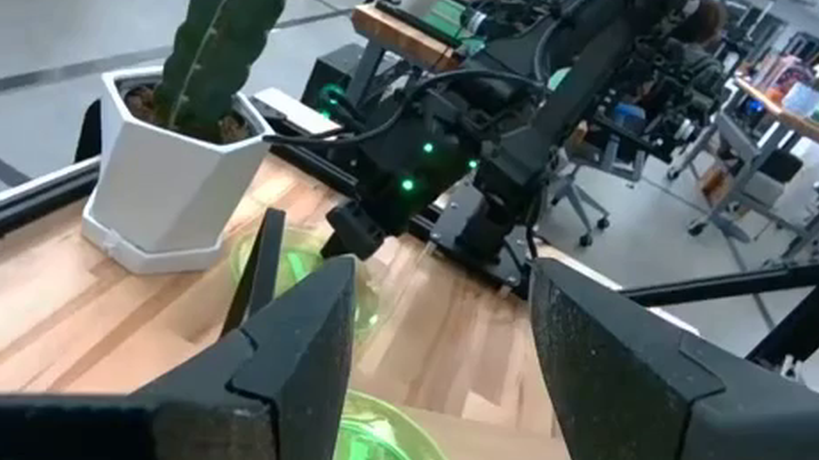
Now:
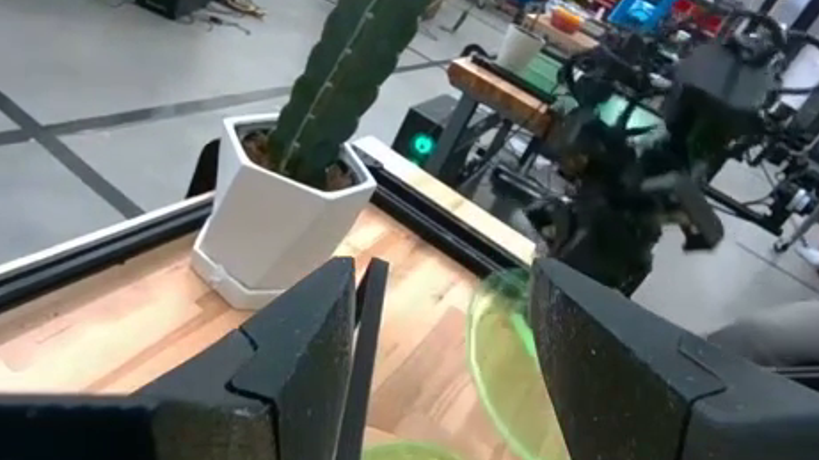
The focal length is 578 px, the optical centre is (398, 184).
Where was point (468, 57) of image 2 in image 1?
[372, 3]
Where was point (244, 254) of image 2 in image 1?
[138, 217]
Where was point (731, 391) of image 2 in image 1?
on the gripper
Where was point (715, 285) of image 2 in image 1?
[617, 214]
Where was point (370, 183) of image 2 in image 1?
[267, 134]
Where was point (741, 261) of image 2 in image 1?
[640, 191]
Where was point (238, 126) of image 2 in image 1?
[120, 82]
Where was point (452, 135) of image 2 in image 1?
[360, 84]
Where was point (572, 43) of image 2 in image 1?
out of view
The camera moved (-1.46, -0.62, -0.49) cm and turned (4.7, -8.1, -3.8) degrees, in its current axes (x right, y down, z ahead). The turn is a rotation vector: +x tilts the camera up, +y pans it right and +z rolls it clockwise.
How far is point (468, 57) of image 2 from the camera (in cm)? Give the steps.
In image 1: (372, 3)
Lens distortion: small
With the camera's turn undone = (372, 3) rotated by (-4.7, 8.1, 3.8) degrees = (464, 55)
Shift in x = 464 - 468 = -4 px, too small to triangulate
Depth by eye ≈ 187.0 cm
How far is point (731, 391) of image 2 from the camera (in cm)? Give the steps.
In image 1: it moves with the camera, so can't triangulate
Depth by eye ≈ 5.9 cm
